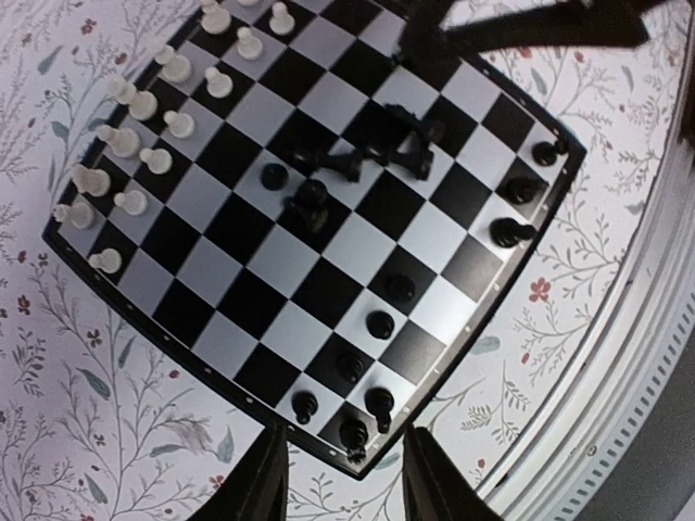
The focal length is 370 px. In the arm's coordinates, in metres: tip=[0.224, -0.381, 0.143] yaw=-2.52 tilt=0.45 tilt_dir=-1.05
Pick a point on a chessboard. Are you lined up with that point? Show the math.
Chessboard: pixel (324, 295)
Spot straight below the gripper: (336, 343)
Gap right in the picture: about -0.007 m
Gap up in the picture: about 0.028 m
Picture right, in the arm's axes = (cos(yaw), sin(yaw)) = (cos(-2.52), sin(-2.52)) = (-0.813, -0.582)
Picture up, in the arm's axes = (-sin(yaw), cos(yaw)) = (0.582, -0.813)
Move = gap right * picture right + gap up * picture up = -0.007 * (-0.813, -0.582) + 0.028 * (0.582, -0.813) = (0.022, -0.019) m
New position = tip + move = (0.224, -0.381) + (0.022, -0.019) = (0.246, -0.400) m
Distance to move = sqrt(0.022^2 + (-0.019)^2) = 0.029 m
Lined up (within 0.02 m)? 0.029 >= 0.02, so no
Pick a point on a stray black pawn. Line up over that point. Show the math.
Stray black pawn: pixel (507, 232)
Spot straight below the gripper: (336, 343)
Gap right in the picture: about 0.102 m
Gap up in the picture: about 0.065 m
Picture right, in the arm's axes = (cos(yaw), sin(yaw)) = (cos(-2.52), sin(-2.52)) = (-0.813, -0.582)
Picture up, in the arm's axes = (-sin(yaw), cos(yaw)) = (0.582, -0.813)
Move = gap right * picture right + gap up * picture up = 0.102 * (-0.813, -0.582) + 0.065 * (0.582, -0.813) = (-0.045, -0.112) m
New position = tip + move = (0.224, -0.381) + (-0.045, -0.112) = (0.179, -0.493) m
Distance to move = sqrt((-0.045)^2 + (-0.112)^2) = 0.121 m
Lined up to begin with (within 0.02 m)? 0.121 >= 0.02, so no
